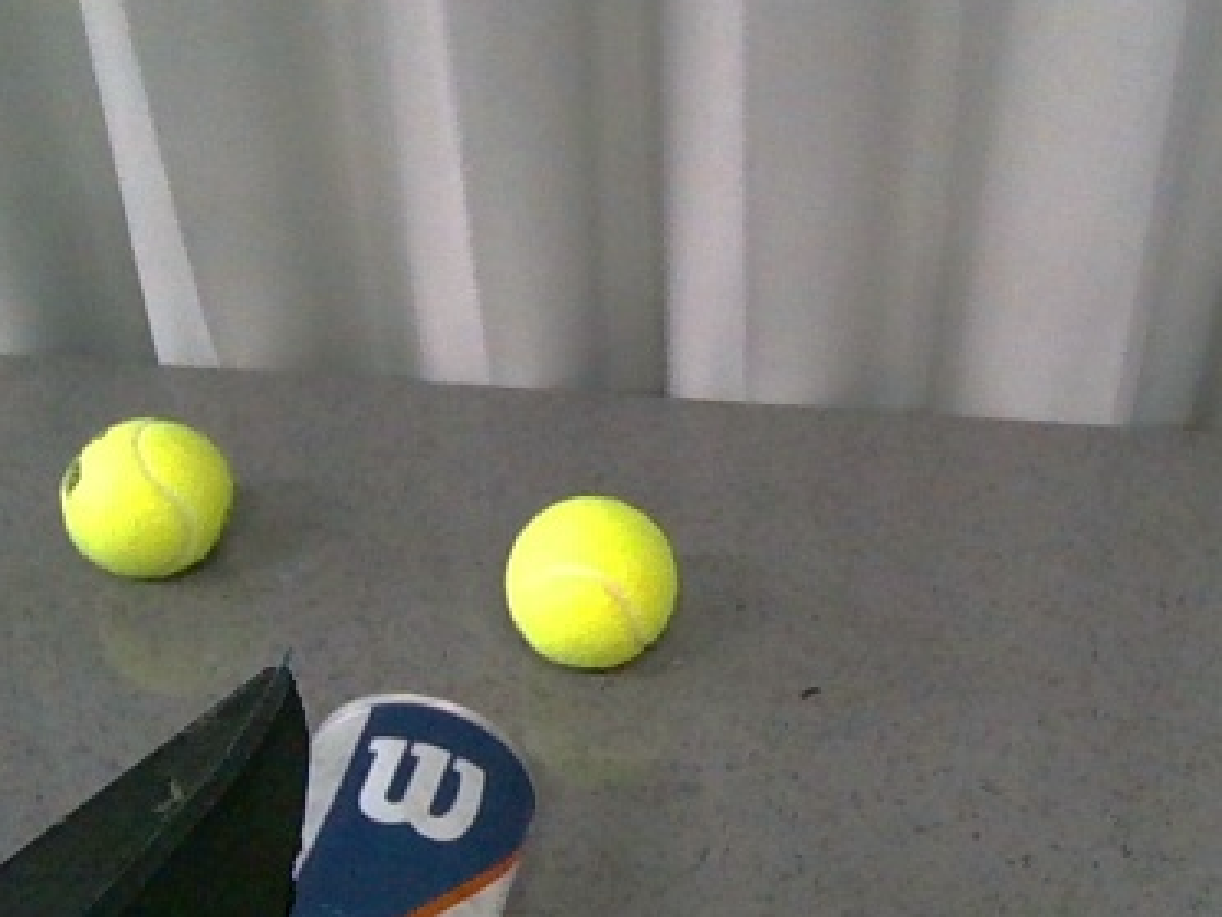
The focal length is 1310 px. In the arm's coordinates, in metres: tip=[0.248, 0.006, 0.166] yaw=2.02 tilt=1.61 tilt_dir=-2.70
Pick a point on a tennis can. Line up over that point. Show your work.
Tennis can: at (402, 915)
Where the gripper would land: below the picture
Gap right in the picture ≈ -0.099 m
Gap up in the picture ≈ 0.169 m
Picture right, in the arm's axes = (cos(yaw), sin(yaw)) = (cos(2.02), sin(2.02)) = (-0.434, 0.901)
Picture up, in the arm's axes = (-sin(yaw), cos(yaw)) = (-0.901, -0.434)
Move = gap right × picture right + gap up × picture up = -0.099 × (-0.434, 0.901) + 0.169 × (-0.901, -0.434) = (-0.109, -0.163) m
New position = tip + move = (0.248, 0.006) + (-0.109, -0.163) = (0.139, -0.157) m
Length of the move = √((-0.109)² + (-0.163)²) = 0.196 m
Lined up to begin with (within 0.02 m)? 0.196 ≥ 0.02, so no
